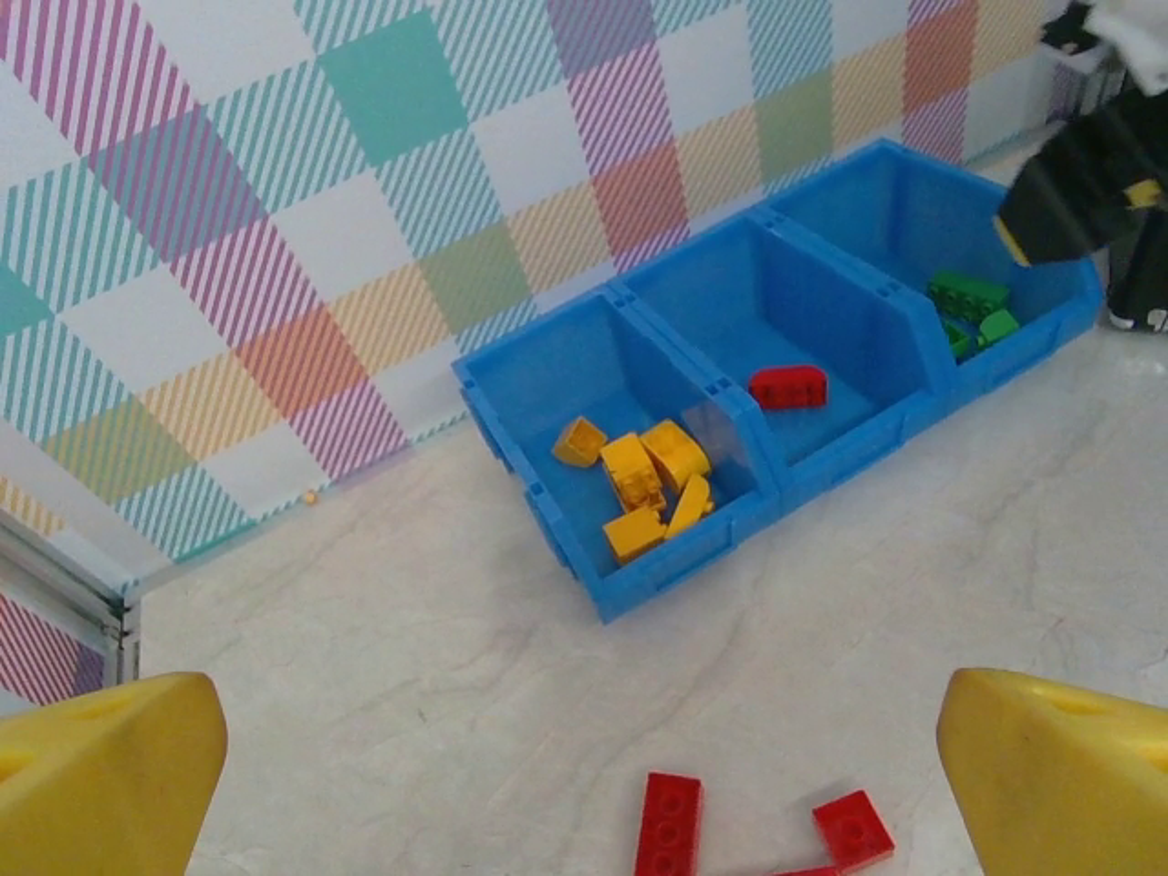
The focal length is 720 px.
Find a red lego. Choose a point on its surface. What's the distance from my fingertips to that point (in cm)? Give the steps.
Where the fingertips would meet: at (579, 711), depth ≈ 9.3 cm
Red lego: at (670, 820), depth ≈ 41.2 cm
Ahead = object depth - fingertip depth = 41.2 - 9.3 = 31.9 cm
Right of the fingertips ≈ 5.5 cm
Down from the fingertips ≈ 18.5 cm
Distance = √(ahead² + right² + down²) = √(31.9² + 5.5² + 18.5²) = 37.3 cm
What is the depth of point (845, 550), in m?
0.52
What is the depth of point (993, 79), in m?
0.77
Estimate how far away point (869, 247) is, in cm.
71.6
